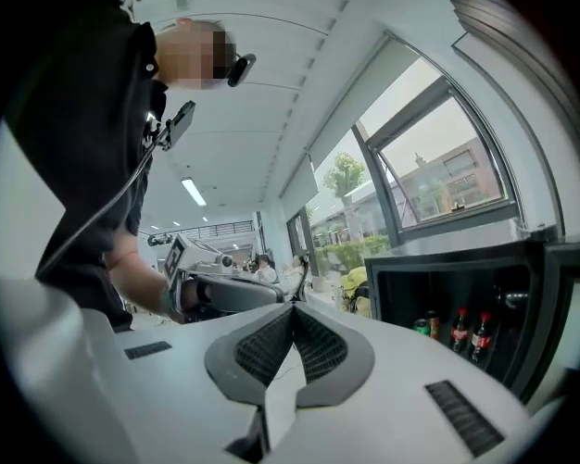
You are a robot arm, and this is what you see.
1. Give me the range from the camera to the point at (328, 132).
1.41m
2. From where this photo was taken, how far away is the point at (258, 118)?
1.55m
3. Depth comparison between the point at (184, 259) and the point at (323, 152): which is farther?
the point at (323, 152)
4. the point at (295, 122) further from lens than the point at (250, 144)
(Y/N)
N
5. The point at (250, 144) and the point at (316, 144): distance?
1.06m
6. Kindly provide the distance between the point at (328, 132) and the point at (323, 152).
0.24m
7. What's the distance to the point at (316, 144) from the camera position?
1.69m
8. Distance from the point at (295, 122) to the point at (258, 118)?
0.49m
